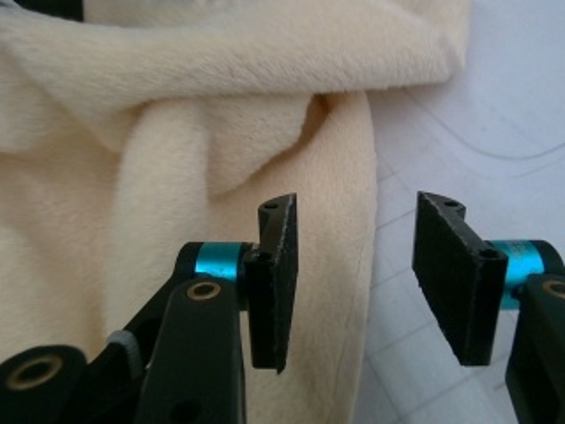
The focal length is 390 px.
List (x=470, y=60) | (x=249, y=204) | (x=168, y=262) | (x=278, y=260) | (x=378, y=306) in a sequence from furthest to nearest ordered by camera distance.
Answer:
1. (x=470, y=60)
2. (x=249, y=204)
3. (x=378, y=306)
4. (x=168, y=262)
5. (x=278, y=260)

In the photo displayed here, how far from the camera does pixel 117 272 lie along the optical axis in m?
0.106

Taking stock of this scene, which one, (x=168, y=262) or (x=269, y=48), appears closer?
(x=168, y=262)

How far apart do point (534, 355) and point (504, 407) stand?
2.42 inches

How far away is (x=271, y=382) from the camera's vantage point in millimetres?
120

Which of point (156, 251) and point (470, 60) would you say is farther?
point (470, 60)

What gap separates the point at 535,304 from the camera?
0.192ft

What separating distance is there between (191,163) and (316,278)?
0.053 metres

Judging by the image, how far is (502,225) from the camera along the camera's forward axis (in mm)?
136

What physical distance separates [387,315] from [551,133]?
4.29 inches

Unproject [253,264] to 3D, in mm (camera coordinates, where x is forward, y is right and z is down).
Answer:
(73, -5, 10)

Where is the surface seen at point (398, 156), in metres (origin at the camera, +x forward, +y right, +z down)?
(0.161, 0.050, -0.024)

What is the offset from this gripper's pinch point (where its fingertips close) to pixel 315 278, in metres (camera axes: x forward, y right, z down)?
(0.013, -0.008, 0.015)

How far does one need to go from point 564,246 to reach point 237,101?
0.418ft

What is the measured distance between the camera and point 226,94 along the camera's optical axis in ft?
0.447

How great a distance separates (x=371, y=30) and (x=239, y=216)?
0.281 ft

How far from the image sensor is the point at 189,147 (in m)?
0.121

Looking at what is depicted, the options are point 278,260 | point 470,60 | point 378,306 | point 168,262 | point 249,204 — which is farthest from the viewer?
point 470,60

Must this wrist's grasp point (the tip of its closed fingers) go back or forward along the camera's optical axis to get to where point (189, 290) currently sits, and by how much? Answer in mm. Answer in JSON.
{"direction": "back", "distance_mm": 41}

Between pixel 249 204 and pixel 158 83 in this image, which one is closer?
pixel 158 83

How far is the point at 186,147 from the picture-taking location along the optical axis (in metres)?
0.119

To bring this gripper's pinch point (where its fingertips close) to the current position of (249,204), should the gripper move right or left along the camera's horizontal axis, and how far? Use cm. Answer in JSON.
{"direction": "left", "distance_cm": 3.2}

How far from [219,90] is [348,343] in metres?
0.095

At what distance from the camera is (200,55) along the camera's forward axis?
12.9 centimetres

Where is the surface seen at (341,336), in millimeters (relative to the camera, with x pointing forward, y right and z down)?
(123, 19, 40)

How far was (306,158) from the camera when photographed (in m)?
0.158

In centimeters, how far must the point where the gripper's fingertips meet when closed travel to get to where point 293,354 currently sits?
3.8
